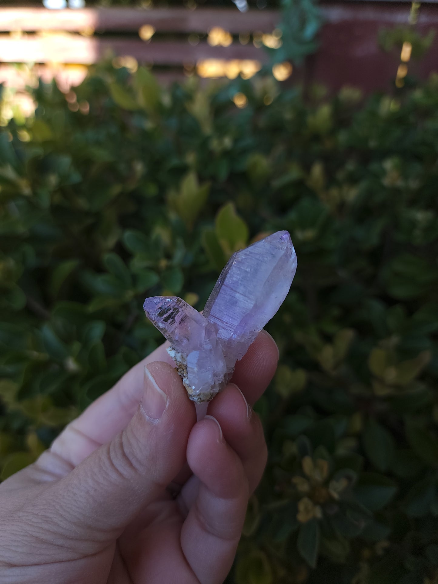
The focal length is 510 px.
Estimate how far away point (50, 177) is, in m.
0.465
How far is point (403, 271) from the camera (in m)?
0.511
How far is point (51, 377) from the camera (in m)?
0.415
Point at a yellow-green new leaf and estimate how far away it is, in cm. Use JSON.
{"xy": [230, 229], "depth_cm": 42.0}
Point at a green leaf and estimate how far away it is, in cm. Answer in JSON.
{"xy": [189, 198], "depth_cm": 47.4}
